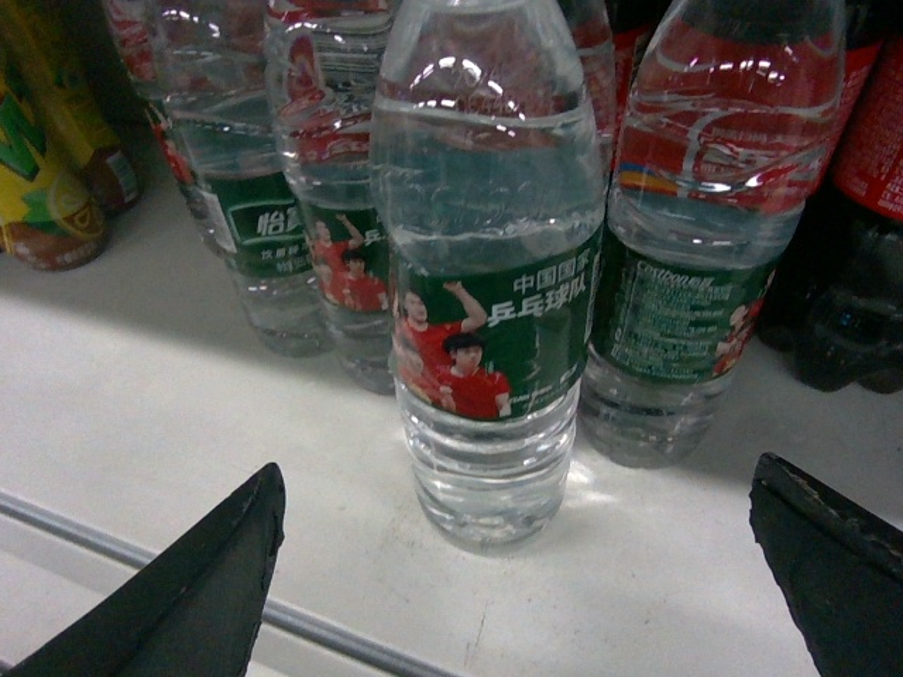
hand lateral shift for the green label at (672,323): Right 6 centimetres.
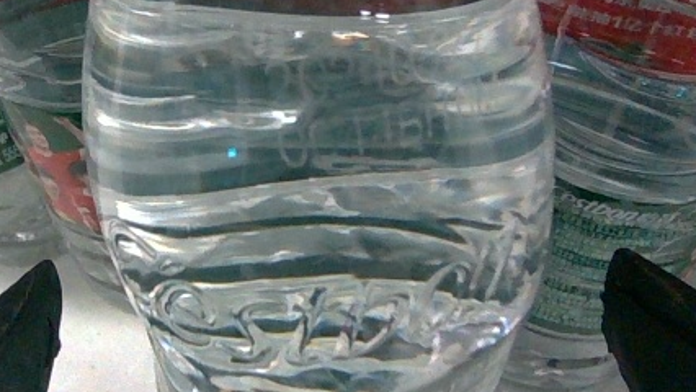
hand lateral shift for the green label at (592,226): Right 6 centimetres.
